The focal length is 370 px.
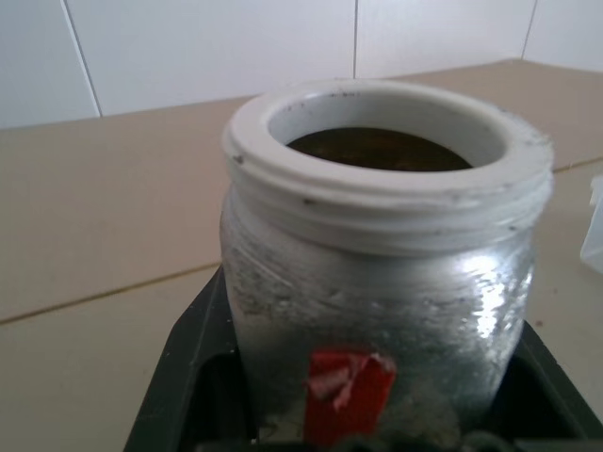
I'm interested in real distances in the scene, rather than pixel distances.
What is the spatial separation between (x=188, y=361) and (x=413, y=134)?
54 millimetres

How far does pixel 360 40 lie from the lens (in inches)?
26.35

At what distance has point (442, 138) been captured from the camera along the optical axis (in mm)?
63

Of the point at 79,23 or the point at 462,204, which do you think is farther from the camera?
the point at 79,23

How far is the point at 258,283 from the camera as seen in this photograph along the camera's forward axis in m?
0.056

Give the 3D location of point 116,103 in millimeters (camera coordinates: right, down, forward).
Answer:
(-286, -191, 562)

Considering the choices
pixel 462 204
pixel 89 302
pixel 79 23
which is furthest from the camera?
pixel 79 23

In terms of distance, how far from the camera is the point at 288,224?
0.055 metres

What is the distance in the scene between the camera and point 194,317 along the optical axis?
2.63 inches

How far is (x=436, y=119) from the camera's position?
0.206 feet

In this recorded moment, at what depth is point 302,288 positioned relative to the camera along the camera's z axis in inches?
2.15

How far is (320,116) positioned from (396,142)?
0.015 metres

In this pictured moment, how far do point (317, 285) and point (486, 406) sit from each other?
38mm

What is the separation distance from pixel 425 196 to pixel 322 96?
0.084 ft

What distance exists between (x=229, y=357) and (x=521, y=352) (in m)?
0.050

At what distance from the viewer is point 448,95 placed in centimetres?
6.2

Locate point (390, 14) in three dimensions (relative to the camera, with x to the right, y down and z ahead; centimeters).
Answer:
(15.9, -38.9, 67.0)

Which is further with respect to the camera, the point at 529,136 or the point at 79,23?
the point at 79,23

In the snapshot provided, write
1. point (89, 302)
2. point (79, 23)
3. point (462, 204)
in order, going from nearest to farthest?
point (462, 204)
point (89, 302)
point (79, 23)

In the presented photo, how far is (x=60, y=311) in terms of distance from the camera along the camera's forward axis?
201 millimetres

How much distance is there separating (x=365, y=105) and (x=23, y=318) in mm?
220

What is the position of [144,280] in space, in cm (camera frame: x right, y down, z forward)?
(-9.4, 3.2, 21.9)
